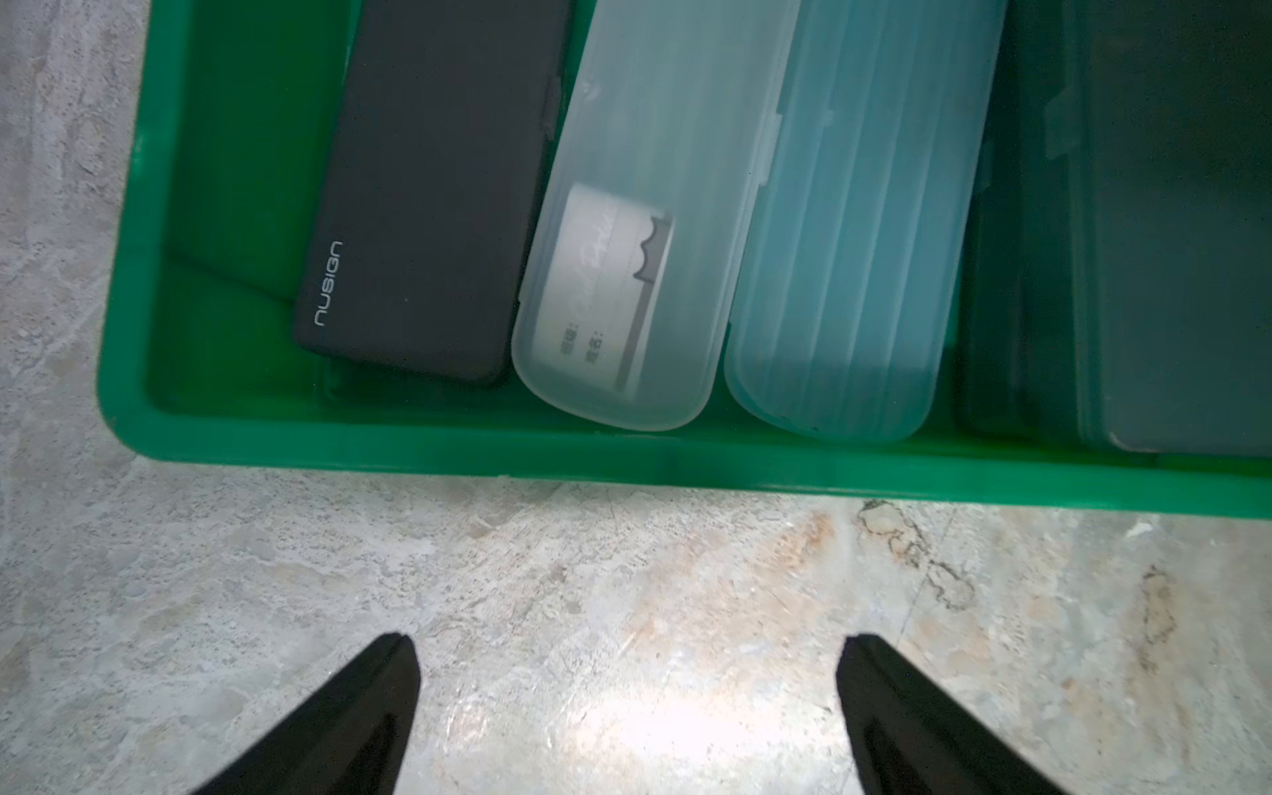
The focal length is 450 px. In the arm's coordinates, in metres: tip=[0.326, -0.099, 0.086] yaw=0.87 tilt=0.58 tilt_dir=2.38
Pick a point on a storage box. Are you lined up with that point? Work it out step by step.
Storage box: pixel (619, 469)
Spot straight below the gripper: (622, 562)
Gap right in the picture ≈ -0.002 m
Gap up in the picture ≈ 0.036 m
Picture right, in the arm's axes = (cos(yaw), sin(yaw)) = (cos(0.87), sin(0.87)) = (0.645, 0.764)
Picture up, in the arm's axes = (-sin(yaw), cos(yaw)) = (-0.764, 0.645)
Move = gap right * picture right + gap up * picture up = -0.002 * (0.645, 0.764) + 0.036 * (-0.764, 0.645) = (-0.029, 0.022) m
New position = tip + move = (0.326, -0.099) + (-0.029, 0.022) = (0.297, -0.077) m
Length of the move = sqrt((-0.029)^2 + 0.022^2) = 0.036 m
Lined up (within 0.02 m)? 0.036 >= 0.02, so no
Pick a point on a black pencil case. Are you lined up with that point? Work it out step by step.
Black pencil case: pixel (426, 207)
Spot straight below the gripper: (622, 562)
Gap right in the picture ≈ -0.067 m
Gap up in the picture ≈ 0.118 m
Picture right, in the arm's axes = (cos(yaw), sin(yaw)) = (cos(0.87), sin(0.87)) = (0.645, 0.764)
Picture up, in the arm's axes = (-sin(yaw), cos(yaw)) = (-0.764, 0.645)
Move = gap right * picture right + gap up * picture up = -0.067 * (0.645, 0.764) + 0.118 * (-0.764, 0.645) = (-0.133, 0.025) m
New position = tip + move = (0.326, -0.099) + (-0.133, 0.025) = (0.193, -0.074) m
Length of the move = sqrt((-0.133)^2 + 0.025^2) = 0.135 m
Lined up (within 0.02 m)? 0.135 >= 0.02, so no
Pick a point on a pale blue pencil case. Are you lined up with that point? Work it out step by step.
Pale blue pencil case: pixel (854, 262)
Spot straight below the gripper: (622, 562)
Gap right in the picture ≈ 0.085 m
Gap up in the picture ≈ 0.104 m
Picture right, in the arm's axes = (cos(yaw), sin(yaw)) = (cos(0.87), sin(0.87)) = (0.645, 0.764)
Picture up, in the arm's axes = (-sin(yaw), cos(yaw)) = (-0.764, 0.645)
Move = gap right * picture right + gap up * picture up = 0.085 * (0.645, 0.764) + 0.104 * (-0.764, 0.645) = (-0.025, 0.132) m
New position = tip + move = (0.326, -0.099) + (-0.025, 0.132) = (0.301, 0.033) m
Length of the move = sqrt((-0.025)^2 + 0.132^2) = 0.134 m
Lined up (within 0.02 m)? 0.134 >= 0.02, so no
